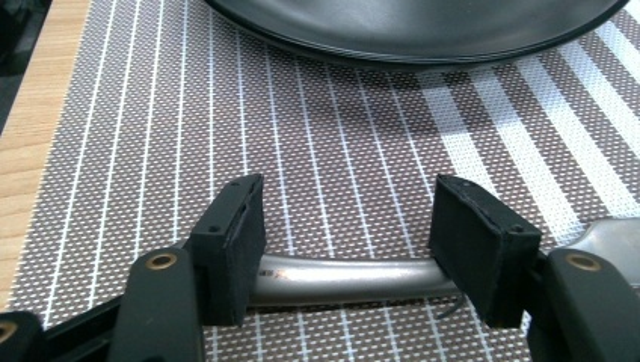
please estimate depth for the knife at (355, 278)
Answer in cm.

9.8cm

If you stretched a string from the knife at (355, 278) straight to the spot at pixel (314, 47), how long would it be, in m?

0.077m

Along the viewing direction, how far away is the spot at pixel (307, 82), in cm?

14.2cm

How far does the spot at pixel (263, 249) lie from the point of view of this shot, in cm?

9.9cm

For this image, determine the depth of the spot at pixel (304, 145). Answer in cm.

12.7cm

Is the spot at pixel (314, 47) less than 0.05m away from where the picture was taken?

no

